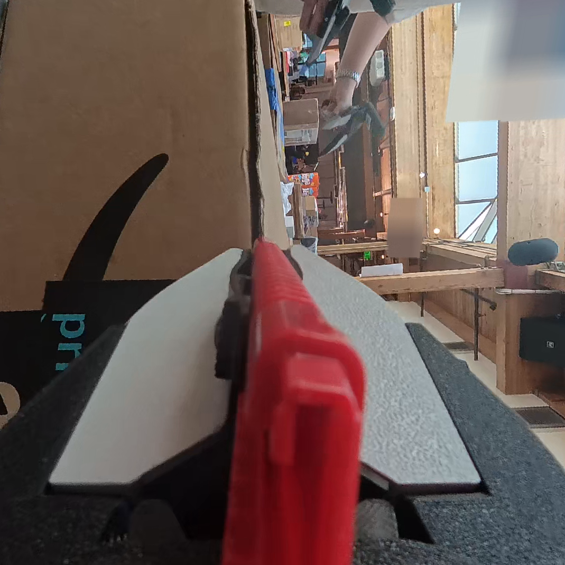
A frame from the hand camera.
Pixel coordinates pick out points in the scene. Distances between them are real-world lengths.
Give me the direct distance from the point at (x=7, y=496) to the point at (x=313, y=111). Reply in plain English. -> About 154.5 cm apart.
Give me the direct distance from the point at (x=564, y=230) to the point at (x=416, y=345). Reply in plain English. -> About 503.8 cm apart.
Give me the direct distance from the point at (x=84, y=424) to the point at (x=179, y=369). Reply in plain English. -> About 1.9 cm apart.
what is distance of the point at (x=564, y=230) to the camera
Reply in plain English. -> Roughly 430.1 cm.
Which is at less depth: the point at (x=416, y=345) or the point at (x=7, y=496)? Reply in plain English. -> The point at (x=7, y=496) is nearer the lens.
From the viewpoint of this shot, is the point at (x=84, y=424) under 3.1 cm away? -> no
From where this photo was taken, how far away is the point at (x=179, y=369)? Reply in plain English. -> Roughly 8.2 cm.
depth of the point at (x=259, y=528)
Reply in plain English. -> Roughly 5.1 cm.
